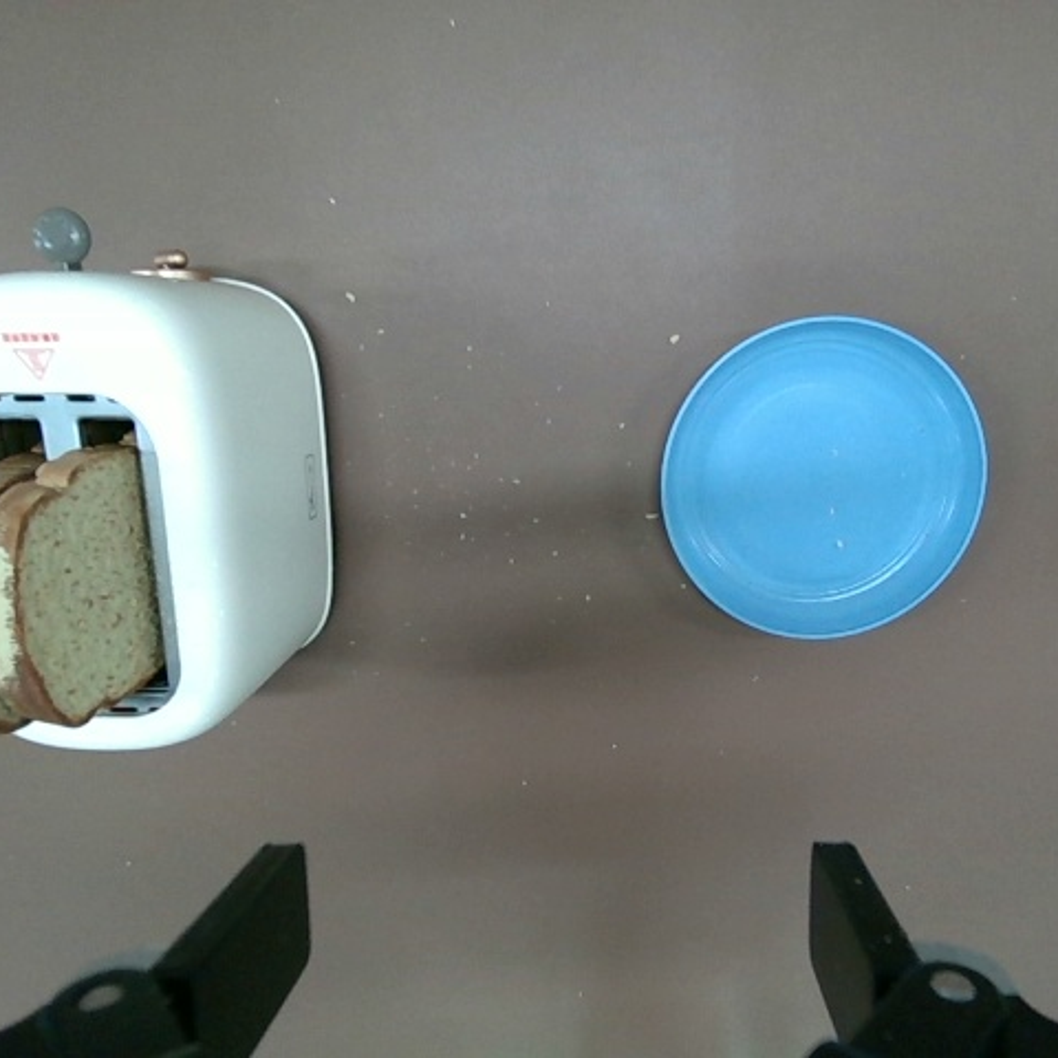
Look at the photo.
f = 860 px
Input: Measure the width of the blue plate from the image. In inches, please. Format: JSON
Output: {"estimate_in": 7.9}
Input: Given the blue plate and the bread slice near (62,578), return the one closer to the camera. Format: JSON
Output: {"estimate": "bread slice"}
